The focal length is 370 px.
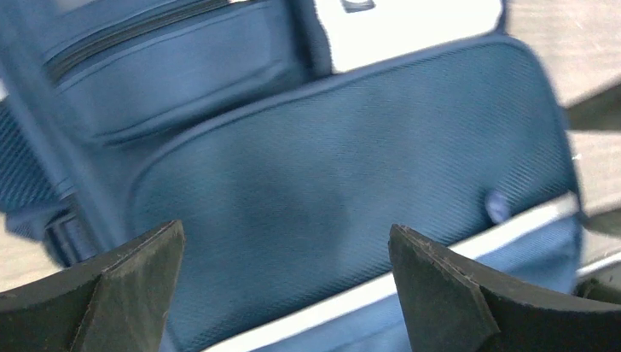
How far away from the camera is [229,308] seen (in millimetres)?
166

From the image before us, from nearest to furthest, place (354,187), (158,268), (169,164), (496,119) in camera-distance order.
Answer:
1. (158,268)
2. (169,164)
3. (354,187)
4. (496,119)

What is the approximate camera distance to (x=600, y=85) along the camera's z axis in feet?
1.646

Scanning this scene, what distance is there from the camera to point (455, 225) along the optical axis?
199mm

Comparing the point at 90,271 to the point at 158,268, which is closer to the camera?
the point at 90,271

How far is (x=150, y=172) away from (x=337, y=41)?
0.107m

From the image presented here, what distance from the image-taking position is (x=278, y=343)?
16.9 centimetres

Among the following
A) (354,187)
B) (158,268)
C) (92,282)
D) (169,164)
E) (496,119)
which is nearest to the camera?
(92,282)

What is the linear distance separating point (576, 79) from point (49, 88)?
0.558 meters

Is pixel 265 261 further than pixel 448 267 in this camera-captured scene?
Yes

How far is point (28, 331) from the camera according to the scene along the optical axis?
0.059 m

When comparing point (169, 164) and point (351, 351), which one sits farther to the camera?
point (351, 351)

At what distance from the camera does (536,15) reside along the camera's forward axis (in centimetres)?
43.4

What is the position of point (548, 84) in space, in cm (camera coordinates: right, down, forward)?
(13.5, -5.2, 21.7)

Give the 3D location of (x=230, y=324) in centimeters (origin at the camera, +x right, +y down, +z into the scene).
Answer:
(-3.7, 6.8, 16.6)

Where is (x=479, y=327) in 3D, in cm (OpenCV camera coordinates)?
(3.6, 3.2, 7.9)

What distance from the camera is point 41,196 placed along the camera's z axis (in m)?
0.187

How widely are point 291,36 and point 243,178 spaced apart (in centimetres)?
7.2

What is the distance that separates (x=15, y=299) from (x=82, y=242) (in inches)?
5.64

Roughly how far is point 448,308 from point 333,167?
9.7cm

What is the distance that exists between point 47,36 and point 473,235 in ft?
0.776

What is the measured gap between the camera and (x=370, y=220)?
0.186 meters

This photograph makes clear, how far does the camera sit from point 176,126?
0.553ft
